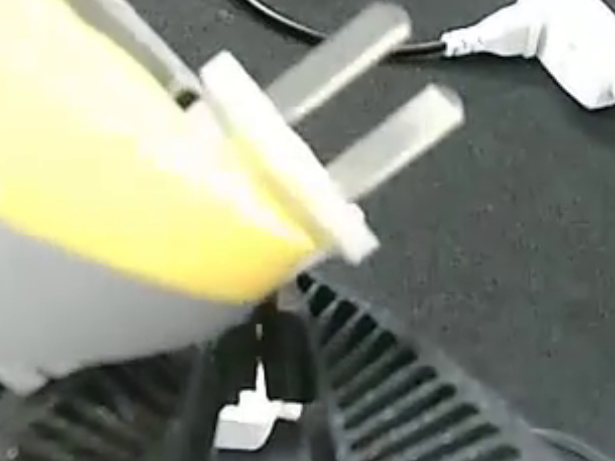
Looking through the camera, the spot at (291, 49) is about 34.3 cm away.
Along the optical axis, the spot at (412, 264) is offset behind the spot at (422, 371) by 18.6 cm.
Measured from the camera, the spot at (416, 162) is 31.7 cm away.
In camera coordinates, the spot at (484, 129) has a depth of 33.3 cm.
